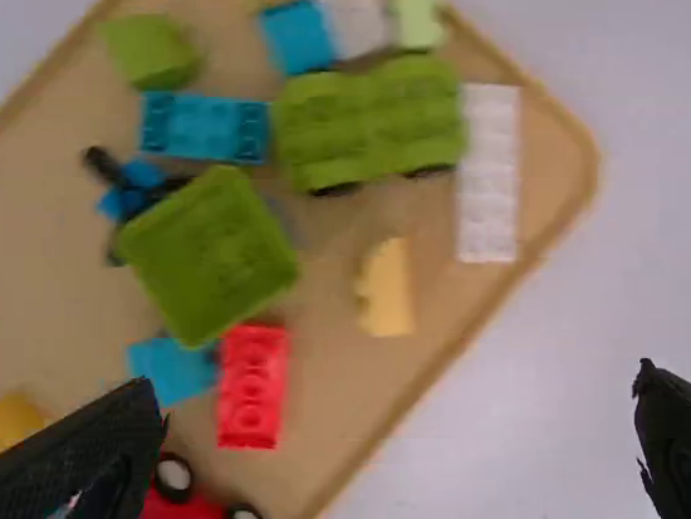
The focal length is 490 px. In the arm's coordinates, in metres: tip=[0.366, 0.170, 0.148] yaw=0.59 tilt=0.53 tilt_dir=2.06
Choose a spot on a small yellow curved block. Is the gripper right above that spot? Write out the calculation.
Small yellow curved block: at (387, 289)
Going straight down, the gripper lands at: (381, 312)
Offset right in the picture ≈ 0.003 m
Offset up in the picture ≈ 0.011 m
Picture right, in the arm's axes = (cos(yaw), sin(yaw)) = (cos(0.59), sin(0.59)) = (0.831, 0.556)
Picture up, in the arm's axes = (-sin(yaw), cos(yaw)) = (-0.556, 0.831)
Move = offset right × picture right + offset up × picture up = 0.003 × (0.831, 0.556) + 0.011 × (-0.556, 0.831) = (-0.004, 0.011) m
New position = tip + move = (0.366, 0.170) + (-0.004, 0.011) = (0.362, 0.181) m
Distance to move = √((-0.004)² + 0.011²) = 0.012 m
Lined up (within 0.02 m)? 0.012 < 0.02, so yes
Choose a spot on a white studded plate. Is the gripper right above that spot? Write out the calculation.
White studded plate: at (488, 175)
Going straight down, the gripper lands at: (381, 312)
Offset right in the picture ≈ 0.058 m
Offset up in the picture ≈ 0.071 m
Picture right, in the arm's axes = (cos(yaw), sin(yaw)) = (cos(0.59), sin(0.59)) = (0.831, 0.556)
Picture up, in the arm's axes = (-sin(yaw), cos(yaw)) = (-0.556, 0.831)
Move = offset right × picture right + offset up × picture up = 0.058 × (0.831, 0.556) + 0.071 × (-0.556, 0.831) = (0.009, 0.091) m
New position = tip + move = (0.366, 0.170) + (0.009, 0.091) = (0.375, 0.261) m
Distance to move = √(0.009² + 0.091²) = 0.091 m
Lined up (within 0.02 m)? 0.091 ≥ 0.02, so no
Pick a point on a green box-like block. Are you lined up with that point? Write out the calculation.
Green box-like block: at (210, 255)
Going straight down, the gripper lands at: (381, 312)
Offset right in the picture ≈ -0.084 m
Offset up in the picture ≈ 0.029 m
Picture right, in the arm's axes = (cos(yaw), sin(yaw)) = (cos(0.59), sin(0.59)) = (0.831, 0.556)
Picture up, in the arm's axes = (-sin(yaw), cos(yaw)) = (-0.556, 0.831)
Move = offset right × picture right + offset up × picture up = -0.084 × (0.831, 0.556) + 0.029 × (-0.556, 0.831) = (-0.086, -0.023) m
New position = tip + move = (0.366, 0.170) + (-0.086, -0.023) = (0.280, 0.147) m
Distance to move = √((-0.086)² + (-0.023)²) = 0.089 m
Lined up (within 0.02 m)? 0.089 ≥ 0.02, so no
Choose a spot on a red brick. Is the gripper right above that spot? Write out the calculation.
Red brick: at (251, 385)
Going straight down, the gripper lands at: (381, 312)
Offset right in the picture ≈ -0.068 m
Offset up in the picture ≈ -0.039 m
Picture right, in the arm's axes = (cos(yaw), sin(yaw)) = (cos(0.59), sin(0.59)) = (0.831, 0.556)
Picture up, in the arm's axes = (-sin(yaw), cos(yaw)) = (-0.556, 0.831)
Move = offset right × picture right + offset up × picture up = -0.068 × (0.831, 0.556) + (-0.039) × (-0.556, 0.831) = (-0.035, -0.070) m
New position = tip + move = (0.366, 0.170) + (-0.035, -0.070) = (0.331, 0.100) m
Distance to move = √((-0.035)² + (-0.070)²) = 0.078 m
Lined up (within 0.02 m)? 0.078 ≥ 0.02, so no
